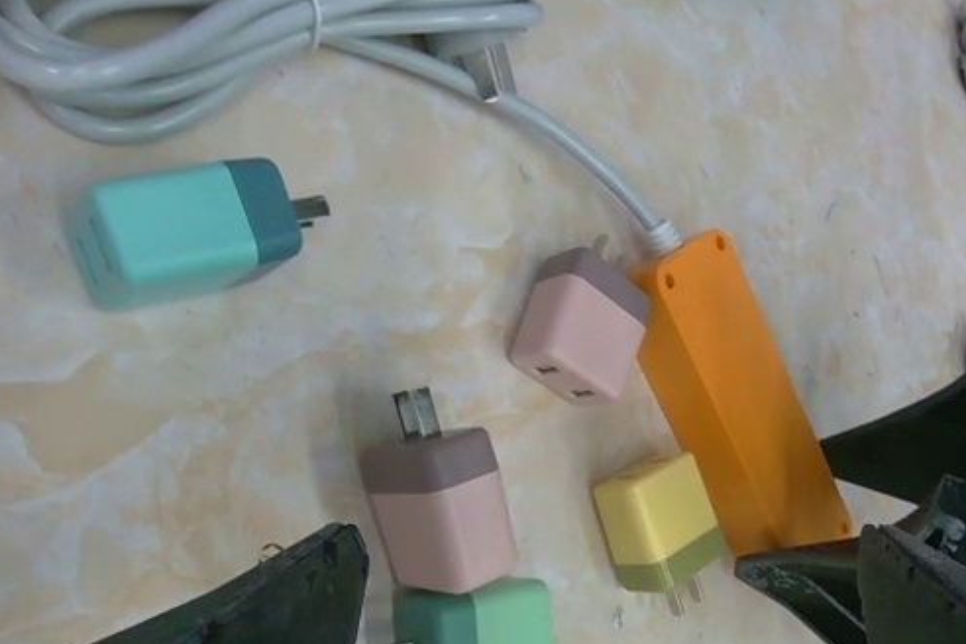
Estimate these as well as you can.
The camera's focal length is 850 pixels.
### If this shot were printed on clear film and looked at from the front, would the green plug at (x=476, y=641) appear on the right or left of the yellow plug at (x=654, y=513)?
Left

### After rotating the image a quarter turn to the right, would the yellow plug at (x=654, y=513) sit below or above the green plug at (x=476, y=641)?
Below

### Could the gripper sweep through the whole left half of the photo and hit the orange plastic power strip?
No

### The orange plastic power strip would linger in the frame longest under a pan in which direction, left or right?
Right

